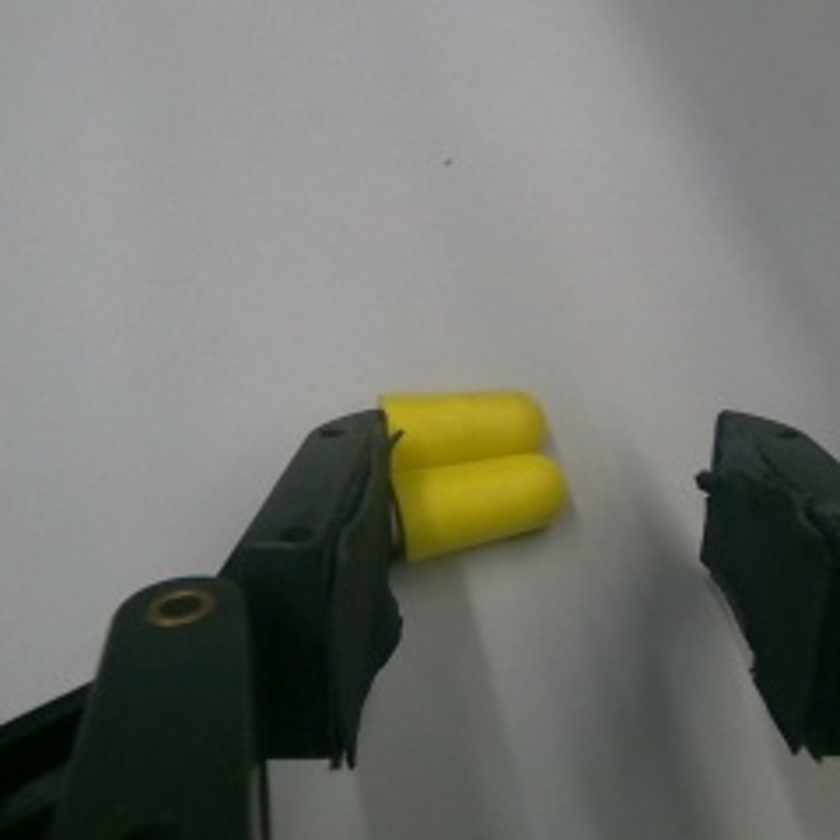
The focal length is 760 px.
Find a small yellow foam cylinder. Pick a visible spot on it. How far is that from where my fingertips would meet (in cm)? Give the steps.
Where the fingertips would meet: pixel (548, 464), depth ~ 11.2 cm
Small yellow foam cylinder: pixel (470, 502), depth ~ 10.5 cm
Ahead = object depth - fingertip depth = 10.5 - 11.2 = -0.7 cm
Right of the fingertips ~ -1.1 cm
Down from the fingertips ~ 0.5 cm
Distance = sqrt(ahead**2 + right**2 + down**2) = sqrt((-0.7)**2 + (-1.1)**2 + 0.5**2) = 1.4 cm
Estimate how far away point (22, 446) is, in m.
0.113
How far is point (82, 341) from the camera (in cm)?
12.3
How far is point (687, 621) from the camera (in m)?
0.107
